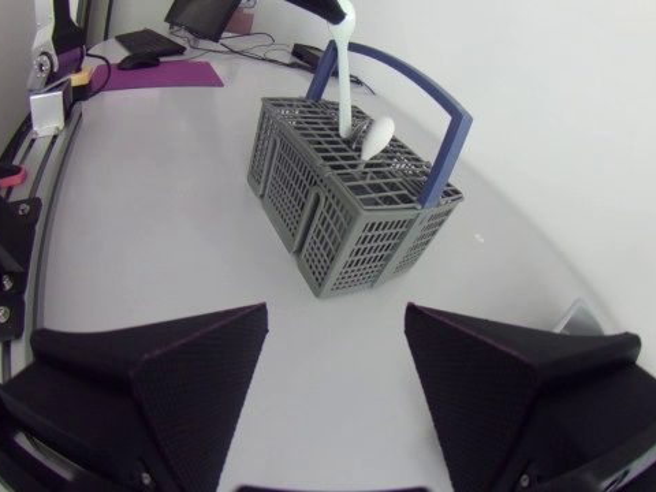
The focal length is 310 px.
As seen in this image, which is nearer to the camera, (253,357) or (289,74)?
(253,357)

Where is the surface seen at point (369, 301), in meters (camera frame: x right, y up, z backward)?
(0.044, -0.059, -0.327)

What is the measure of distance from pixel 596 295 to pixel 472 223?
0.396 m

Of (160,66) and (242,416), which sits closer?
(242,416)

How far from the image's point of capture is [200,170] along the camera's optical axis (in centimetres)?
39.7

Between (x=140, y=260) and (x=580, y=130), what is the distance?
0.835 meters

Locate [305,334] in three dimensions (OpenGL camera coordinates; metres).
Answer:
(-0.021, -0.080, -0.275)

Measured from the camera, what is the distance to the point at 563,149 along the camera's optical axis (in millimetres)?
541

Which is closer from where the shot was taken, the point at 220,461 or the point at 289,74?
the point at 220,461

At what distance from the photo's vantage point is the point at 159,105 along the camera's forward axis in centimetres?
49.7

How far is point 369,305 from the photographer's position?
322mm

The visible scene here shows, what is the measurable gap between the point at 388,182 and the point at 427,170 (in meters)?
0.077

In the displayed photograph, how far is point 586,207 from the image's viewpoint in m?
0.521

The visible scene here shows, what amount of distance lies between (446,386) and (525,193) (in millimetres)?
753

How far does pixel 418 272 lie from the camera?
1.262 ft

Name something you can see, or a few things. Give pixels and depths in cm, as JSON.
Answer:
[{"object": "white spoon", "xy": [377, 134], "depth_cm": 26.5}, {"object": "basket", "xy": [353, 205], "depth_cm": 23.9}]

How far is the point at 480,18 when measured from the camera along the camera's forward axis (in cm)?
61.1

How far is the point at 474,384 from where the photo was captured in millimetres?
63
